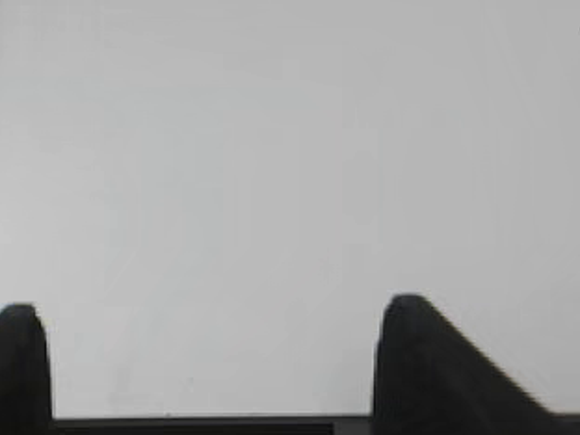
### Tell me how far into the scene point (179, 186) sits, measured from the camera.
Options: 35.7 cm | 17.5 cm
35.7 cm

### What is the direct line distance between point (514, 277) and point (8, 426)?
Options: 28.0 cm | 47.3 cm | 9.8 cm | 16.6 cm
28.0 cm

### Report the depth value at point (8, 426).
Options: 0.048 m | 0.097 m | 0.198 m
0.097 m

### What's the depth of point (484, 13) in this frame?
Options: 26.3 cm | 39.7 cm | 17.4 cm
39.7 cm

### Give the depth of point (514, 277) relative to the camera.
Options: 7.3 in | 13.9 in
13.9 in

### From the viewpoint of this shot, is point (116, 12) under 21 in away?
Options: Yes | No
Yes

